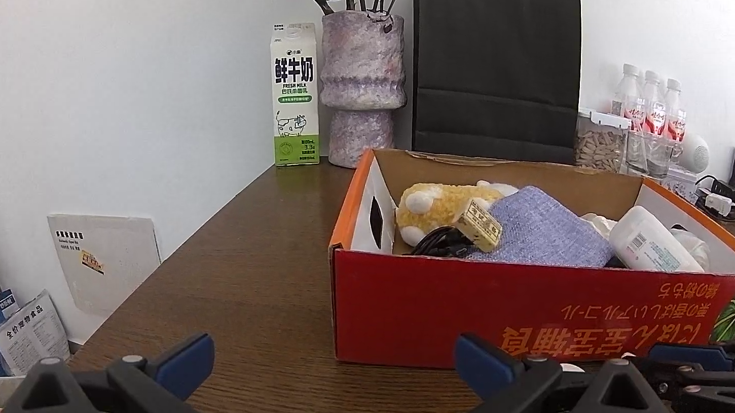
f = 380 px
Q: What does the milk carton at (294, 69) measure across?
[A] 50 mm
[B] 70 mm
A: B
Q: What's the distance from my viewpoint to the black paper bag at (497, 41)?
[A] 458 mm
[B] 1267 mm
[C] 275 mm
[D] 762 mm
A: A
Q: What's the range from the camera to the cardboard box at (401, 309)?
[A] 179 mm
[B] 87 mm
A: A
